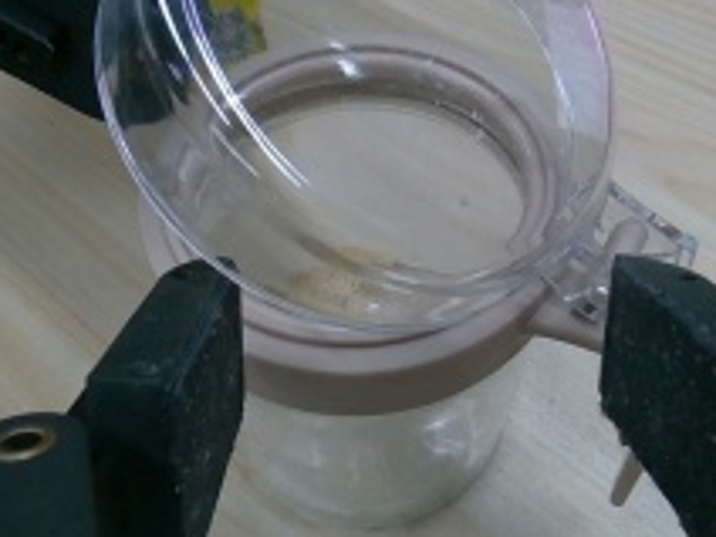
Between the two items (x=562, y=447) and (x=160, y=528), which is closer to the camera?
(x=160, y=528)

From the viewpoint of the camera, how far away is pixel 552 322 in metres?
0.108

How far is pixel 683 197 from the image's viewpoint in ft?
0.815

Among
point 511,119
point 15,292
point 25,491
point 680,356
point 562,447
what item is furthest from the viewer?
point 15,292

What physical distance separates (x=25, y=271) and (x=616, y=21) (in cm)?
24.5

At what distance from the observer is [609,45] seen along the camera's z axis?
0.956 ft

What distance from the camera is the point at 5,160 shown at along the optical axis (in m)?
0.267

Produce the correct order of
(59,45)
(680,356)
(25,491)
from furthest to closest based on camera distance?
(59,45)
(680,356)
(25,491)

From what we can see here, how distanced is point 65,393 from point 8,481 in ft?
0.542

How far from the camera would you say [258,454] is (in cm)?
19.5

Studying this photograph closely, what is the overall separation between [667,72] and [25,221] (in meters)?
0.243

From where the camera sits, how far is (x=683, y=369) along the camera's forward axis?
0.080 metres

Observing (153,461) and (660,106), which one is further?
(660,106)

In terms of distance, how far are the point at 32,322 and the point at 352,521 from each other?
118mm

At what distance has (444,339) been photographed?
0.397 feet

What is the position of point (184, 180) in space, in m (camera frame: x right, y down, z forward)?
(-0.027, -0.014, 0.113)

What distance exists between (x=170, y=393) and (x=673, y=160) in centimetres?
23.4

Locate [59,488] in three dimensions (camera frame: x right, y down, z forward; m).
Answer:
(-0.025, 0.018, 0.060)

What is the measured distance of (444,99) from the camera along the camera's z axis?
0.144 m

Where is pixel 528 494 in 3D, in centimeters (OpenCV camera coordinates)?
(4.5, 6.0, 19.5)

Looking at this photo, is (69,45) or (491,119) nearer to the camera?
(69,45)

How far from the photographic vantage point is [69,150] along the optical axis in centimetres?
26.9
